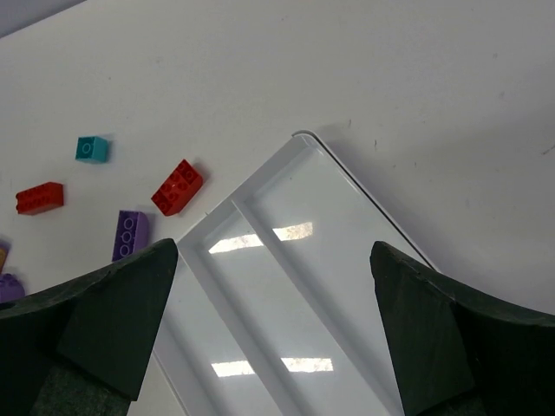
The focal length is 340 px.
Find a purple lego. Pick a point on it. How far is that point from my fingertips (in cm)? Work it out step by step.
Where the fingertips would meet: pixel (272, 248), depth ≈ 14.9 cm
Purple lego: pixel (132, 233), depth ≈ 40.2 cm
Forward = object depth - fingertip depth = 40.2 - 14.9 = 25.3 cm
Right of the fingertips ≈ -17.5 cm
Down from the fingertips ≈ 1.4 cm
Total distance = √(forward² + right² + down²) = √(25.3² + (-17.5)² + 1.4²) = 30.8 cm
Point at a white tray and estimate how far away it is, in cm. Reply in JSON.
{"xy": [272, 329], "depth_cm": 34.3}
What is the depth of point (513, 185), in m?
0.299
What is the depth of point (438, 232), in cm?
31.3
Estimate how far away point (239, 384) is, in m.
0.346
